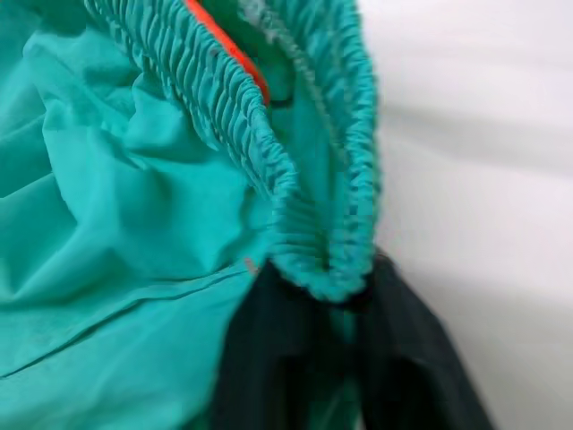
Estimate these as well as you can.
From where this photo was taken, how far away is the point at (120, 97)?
Maybe 13.9cm.
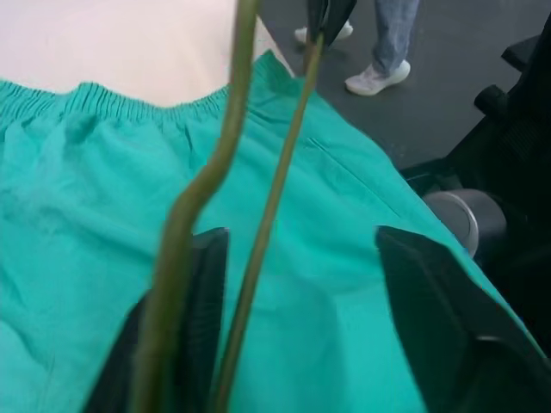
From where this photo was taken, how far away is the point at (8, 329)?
Maybe 14.3cm.
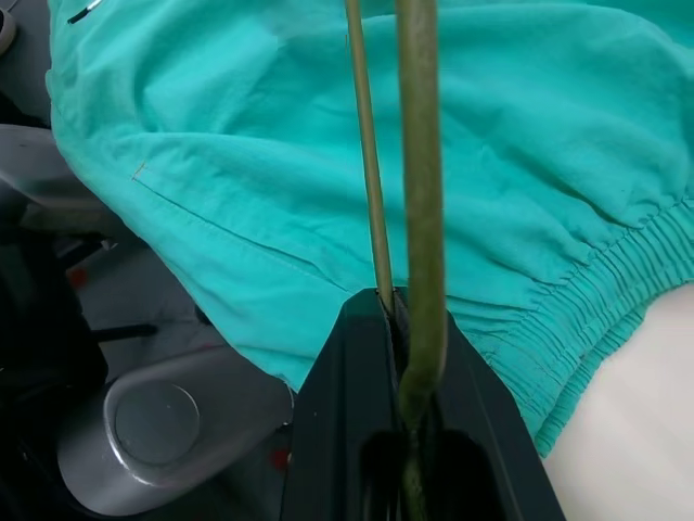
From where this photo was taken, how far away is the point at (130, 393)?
Maybe 27.5cm.
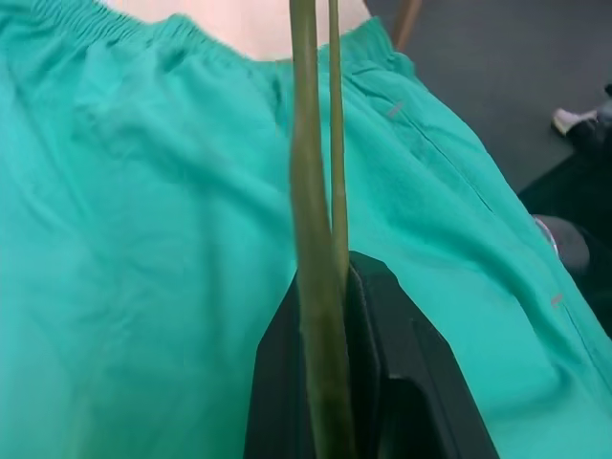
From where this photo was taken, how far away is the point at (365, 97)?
Maybe 23.1cm.
